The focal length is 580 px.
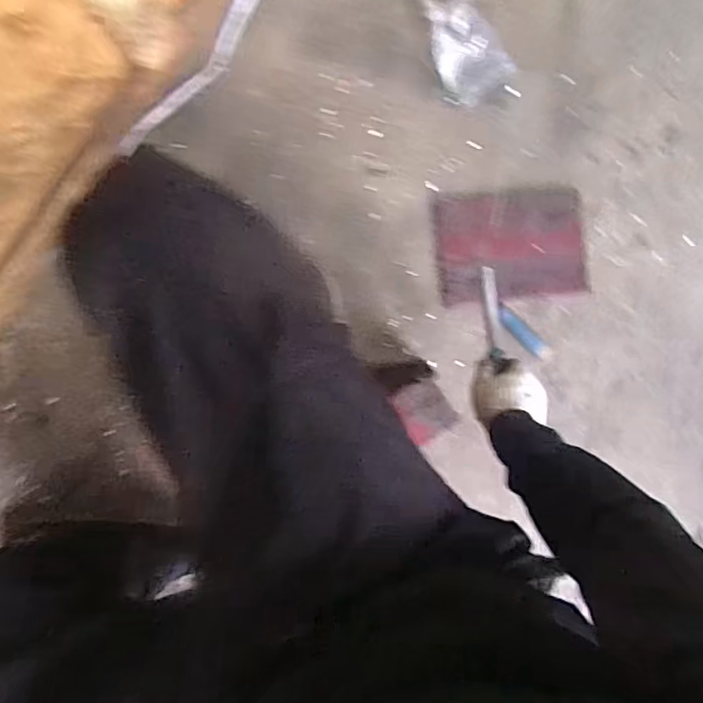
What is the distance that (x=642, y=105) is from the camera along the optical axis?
0.815 m

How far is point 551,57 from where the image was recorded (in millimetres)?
816

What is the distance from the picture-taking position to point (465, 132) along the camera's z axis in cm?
80.8

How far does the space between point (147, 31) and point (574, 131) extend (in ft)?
1.870

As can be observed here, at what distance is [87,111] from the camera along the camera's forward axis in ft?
2.342

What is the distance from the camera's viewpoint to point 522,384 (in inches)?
24.14

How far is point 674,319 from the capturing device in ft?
2.711

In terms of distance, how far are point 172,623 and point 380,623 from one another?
20.6 centimetres

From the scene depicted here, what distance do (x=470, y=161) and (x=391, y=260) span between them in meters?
0.179

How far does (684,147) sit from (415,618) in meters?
0.808

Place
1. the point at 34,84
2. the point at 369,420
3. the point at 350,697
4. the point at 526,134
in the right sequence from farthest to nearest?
1. the point at 526,134
2. the point at 34,84
3. the point at 369,420
4. the point at 350,697

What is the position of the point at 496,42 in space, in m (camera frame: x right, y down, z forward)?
(0.211, -0.434, 0.805)

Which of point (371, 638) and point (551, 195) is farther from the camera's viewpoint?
point (551, 195)

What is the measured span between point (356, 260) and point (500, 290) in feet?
0.702

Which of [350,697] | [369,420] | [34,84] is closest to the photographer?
[350,697]

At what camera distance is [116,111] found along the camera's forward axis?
751 millimetres

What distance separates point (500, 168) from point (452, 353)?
0.273m

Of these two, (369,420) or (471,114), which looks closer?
(369,420)

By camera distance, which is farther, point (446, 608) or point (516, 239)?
point (516, 239)

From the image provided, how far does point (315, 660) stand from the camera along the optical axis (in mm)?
367

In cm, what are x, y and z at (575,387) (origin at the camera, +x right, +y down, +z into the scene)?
(34.5, 5.6, 83.6)

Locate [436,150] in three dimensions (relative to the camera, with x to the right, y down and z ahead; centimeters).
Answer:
(12.6, -28.3, 81.7)

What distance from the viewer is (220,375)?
420 mm
